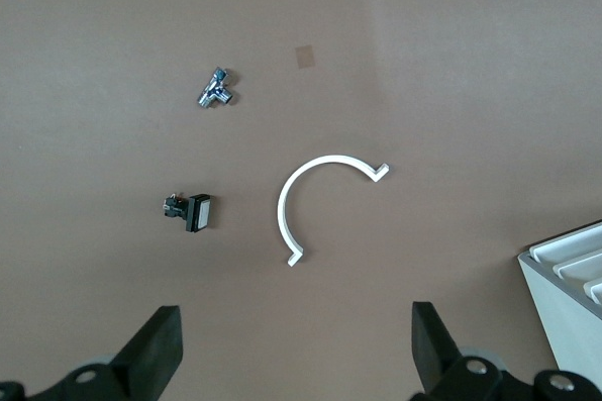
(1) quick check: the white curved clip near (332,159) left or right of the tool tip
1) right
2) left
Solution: 1
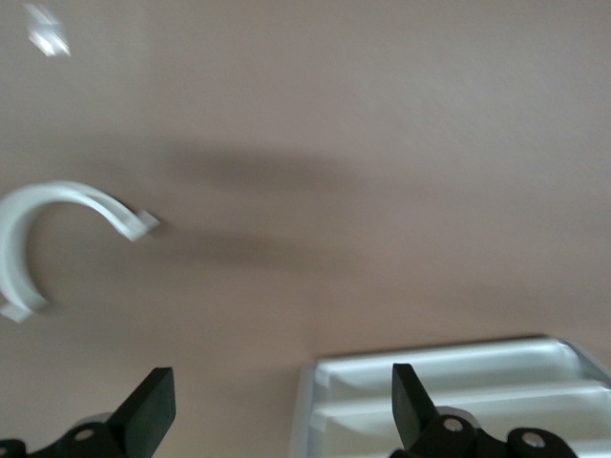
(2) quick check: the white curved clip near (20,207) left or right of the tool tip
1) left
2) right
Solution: 1
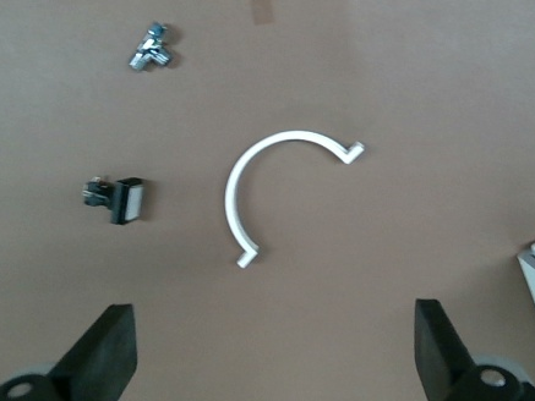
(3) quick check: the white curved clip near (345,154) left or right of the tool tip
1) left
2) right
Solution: 2
